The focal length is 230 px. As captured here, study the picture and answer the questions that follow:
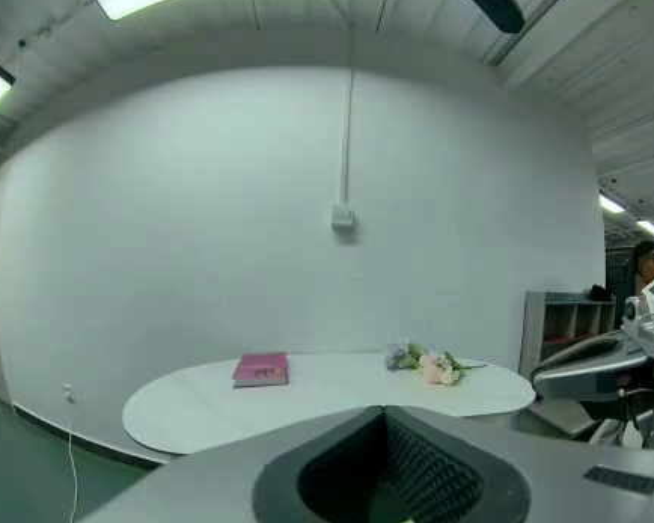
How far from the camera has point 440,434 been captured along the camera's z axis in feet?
0.19

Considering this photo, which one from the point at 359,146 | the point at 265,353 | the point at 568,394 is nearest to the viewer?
the point at 568,394

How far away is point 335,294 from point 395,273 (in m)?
0.27

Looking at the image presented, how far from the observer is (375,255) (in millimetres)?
953

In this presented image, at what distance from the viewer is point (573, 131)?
1.06 metres

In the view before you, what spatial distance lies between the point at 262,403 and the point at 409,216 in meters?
0.91

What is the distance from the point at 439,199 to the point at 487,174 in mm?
370

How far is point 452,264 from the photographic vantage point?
3.091 ft

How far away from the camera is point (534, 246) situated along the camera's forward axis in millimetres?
951

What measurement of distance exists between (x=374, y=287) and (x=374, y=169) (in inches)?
21.06

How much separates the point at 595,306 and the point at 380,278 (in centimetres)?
149.7

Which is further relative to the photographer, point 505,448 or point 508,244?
point 508,244

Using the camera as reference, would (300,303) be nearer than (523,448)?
No

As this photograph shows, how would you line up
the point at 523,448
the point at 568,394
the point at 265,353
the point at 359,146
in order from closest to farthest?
the point at 523,448 < the point at 568,394 < the point at 265,353 < the point at 359,146

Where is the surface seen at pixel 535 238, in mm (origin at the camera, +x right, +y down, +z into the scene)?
(1170, -177, 957)

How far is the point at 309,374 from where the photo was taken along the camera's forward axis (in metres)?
0.75

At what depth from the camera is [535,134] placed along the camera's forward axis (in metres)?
1.05

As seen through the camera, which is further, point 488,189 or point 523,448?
point 488,189

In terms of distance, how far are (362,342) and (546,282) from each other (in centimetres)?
114.5

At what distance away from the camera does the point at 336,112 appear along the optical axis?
3.422 ft

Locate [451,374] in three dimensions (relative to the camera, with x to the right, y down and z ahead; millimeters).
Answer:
(359, 337, 549)

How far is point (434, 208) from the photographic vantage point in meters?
0.98

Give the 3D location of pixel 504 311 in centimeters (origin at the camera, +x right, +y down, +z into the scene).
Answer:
(89.3, 23.8, 90.5)
